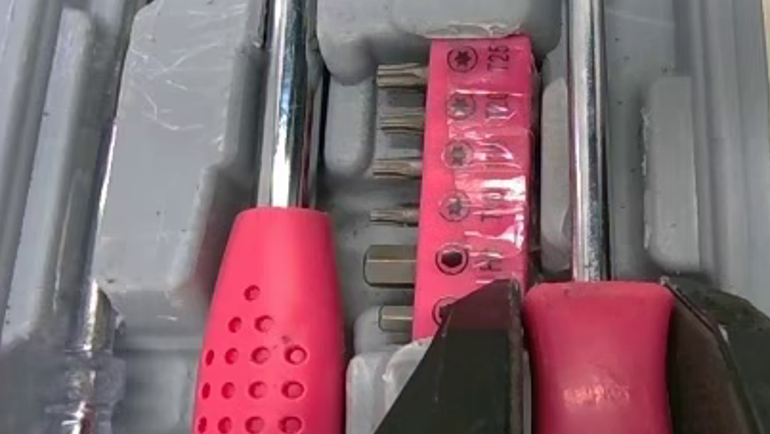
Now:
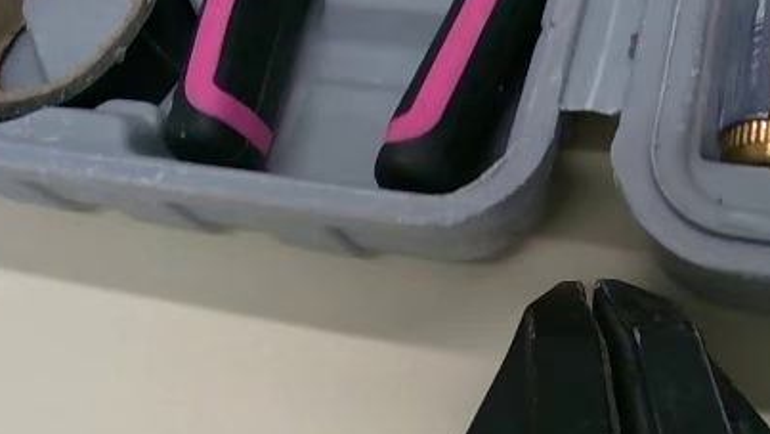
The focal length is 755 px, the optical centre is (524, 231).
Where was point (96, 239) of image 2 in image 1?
out of view
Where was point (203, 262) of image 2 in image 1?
out of view
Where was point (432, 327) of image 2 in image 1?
out of view
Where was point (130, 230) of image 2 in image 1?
out of view
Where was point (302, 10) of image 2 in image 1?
out of view
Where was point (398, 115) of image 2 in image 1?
out of view
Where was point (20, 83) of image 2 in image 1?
out of view
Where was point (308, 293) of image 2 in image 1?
out of view
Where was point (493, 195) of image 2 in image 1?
out of view
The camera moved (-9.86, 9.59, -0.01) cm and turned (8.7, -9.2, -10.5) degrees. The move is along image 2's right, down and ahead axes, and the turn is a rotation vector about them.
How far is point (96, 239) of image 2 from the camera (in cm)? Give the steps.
In image 1: out of view, so can't triangulate
Depth ≈ 11.3 cm
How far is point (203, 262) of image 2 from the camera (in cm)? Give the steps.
In image 1: out of view, so can't triangulate
Depth ≈ 10.8 cm
